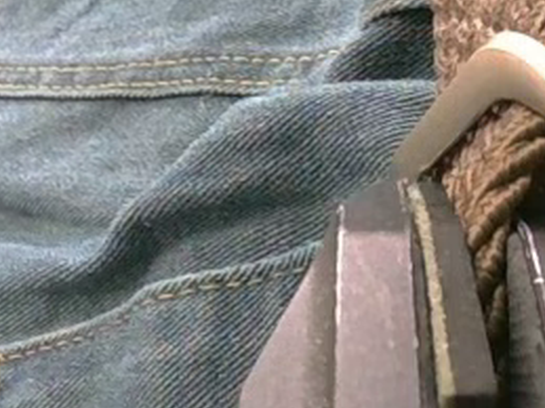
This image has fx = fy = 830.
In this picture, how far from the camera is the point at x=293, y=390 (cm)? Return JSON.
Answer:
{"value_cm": 6}
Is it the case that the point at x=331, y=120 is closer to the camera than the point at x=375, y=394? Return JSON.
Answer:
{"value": false}
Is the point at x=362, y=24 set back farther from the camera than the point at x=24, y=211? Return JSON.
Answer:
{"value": false}
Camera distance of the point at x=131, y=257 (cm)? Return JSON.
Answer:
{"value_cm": 18}
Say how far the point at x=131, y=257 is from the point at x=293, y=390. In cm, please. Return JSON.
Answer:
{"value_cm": 12}
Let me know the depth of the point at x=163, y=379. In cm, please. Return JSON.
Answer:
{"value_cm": 16}
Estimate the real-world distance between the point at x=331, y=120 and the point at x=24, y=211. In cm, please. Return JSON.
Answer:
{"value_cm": 9}
